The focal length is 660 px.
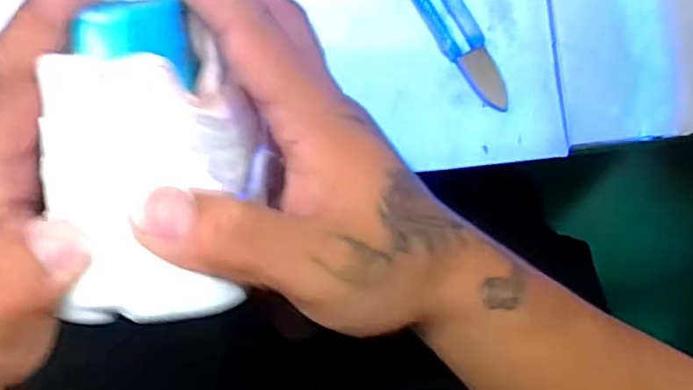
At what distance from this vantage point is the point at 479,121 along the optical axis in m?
0.41

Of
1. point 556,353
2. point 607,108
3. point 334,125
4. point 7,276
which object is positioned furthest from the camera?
point 607,108

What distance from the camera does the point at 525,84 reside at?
42.2cm

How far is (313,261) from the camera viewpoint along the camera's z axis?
0.663 ft

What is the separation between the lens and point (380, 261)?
22.0cm

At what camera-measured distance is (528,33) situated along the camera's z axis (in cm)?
42.5

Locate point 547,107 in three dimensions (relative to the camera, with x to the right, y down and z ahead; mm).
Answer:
(125, -54, 423)

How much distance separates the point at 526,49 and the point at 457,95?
53 millimetres

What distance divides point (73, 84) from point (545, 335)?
0.617 ft

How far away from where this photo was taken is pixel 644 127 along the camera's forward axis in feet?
1.41

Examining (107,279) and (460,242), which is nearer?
(107,279)

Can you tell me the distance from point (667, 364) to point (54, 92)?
0.831 ft

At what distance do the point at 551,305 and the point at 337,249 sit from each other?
103mm

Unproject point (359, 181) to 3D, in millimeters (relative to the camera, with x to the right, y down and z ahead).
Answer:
(4, -4, 222)

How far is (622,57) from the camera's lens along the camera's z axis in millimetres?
427

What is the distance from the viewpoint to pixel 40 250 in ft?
0.63

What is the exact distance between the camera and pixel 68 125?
0.20 meters

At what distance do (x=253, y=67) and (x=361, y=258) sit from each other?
7.4 cm

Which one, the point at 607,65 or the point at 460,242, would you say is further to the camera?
the point at 607,65

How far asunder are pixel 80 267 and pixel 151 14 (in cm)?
8.2

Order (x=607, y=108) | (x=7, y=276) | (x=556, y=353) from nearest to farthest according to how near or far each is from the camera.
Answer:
(x=7, y=276), (x=556, y=353), (x=607, y=108)

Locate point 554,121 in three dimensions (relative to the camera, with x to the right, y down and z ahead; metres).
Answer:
(0.130, -0.046, 0.424)

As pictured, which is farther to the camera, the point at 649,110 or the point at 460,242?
the point at 649,110
